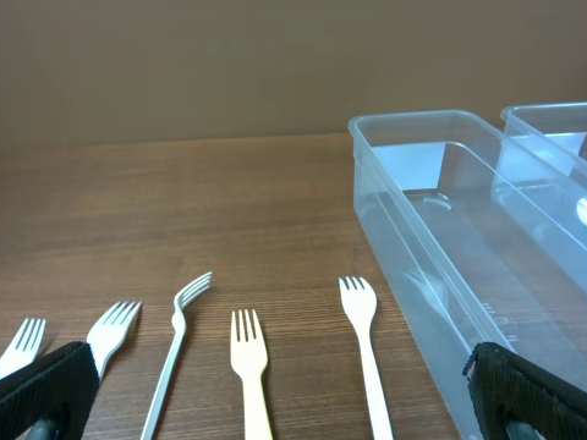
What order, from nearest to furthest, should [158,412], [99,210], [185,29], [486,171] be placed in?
[158,412], [486,171], [99,210], [185,29]

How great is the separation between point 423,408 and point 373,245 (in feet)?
0.53

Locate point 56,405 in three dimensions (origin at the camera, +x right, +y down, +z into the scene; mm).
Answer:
(-48, 38, 79)

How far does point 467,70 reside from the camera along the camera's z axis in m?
0.59

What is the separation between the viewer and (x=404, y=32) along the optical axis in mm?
548

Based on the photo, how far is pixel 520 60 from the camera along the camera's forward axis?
582mm

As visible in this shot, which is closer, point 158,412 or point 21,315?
point 158,412

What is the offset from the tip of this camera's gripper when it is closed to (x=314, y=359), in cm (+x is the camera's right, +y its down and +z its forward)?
(1.8, 6.7, 19.2)

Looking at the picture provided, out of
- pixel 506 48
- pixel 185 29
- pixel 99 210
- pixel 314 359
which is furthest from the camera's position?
pixel 506 48

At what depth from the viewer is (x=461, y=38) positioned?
21.96 inches

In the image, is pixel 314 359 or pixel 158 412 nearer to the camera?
pixel 158 412

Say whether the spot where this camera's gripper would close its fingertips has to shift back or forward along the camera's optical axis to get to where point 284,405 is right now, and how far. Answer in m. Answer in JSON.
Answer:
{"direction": "forward", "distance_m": 0.164}

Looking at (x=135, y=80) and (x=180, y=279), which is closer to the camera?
(x=180, y=279)

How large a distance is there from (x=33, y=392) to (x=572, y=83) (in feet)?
2.48

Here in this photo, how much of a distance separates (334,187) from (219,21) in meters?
0.27

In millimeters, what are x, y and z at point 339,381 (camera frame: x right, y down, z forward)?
(31, 111, 272)

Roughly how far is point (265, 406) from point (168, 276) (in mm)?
157

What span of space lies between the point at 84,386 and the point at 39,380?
18 millimetres

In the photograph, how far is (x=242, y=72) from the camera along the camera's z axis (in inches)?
22.22

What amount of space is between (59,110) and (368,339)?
549 mm

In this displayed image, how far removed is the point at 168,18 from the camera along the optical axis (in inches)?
20.36

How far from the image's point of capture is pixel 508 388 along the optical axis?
0.262 ft

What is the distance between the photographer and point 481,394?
0.299 feet

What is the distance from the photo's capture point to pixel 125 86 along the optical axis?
56.2 centimetres

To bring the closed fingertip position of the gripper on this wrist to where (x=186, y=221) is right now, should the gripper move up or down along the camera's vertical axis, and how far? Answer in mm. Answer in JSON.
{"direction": "up", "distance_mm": 32}

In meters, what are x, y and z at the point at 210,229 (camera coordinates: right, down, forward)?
(-0.088, 0.010, 0.420)

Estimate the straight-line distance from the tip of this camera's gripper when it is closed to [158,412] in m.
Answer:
0.20
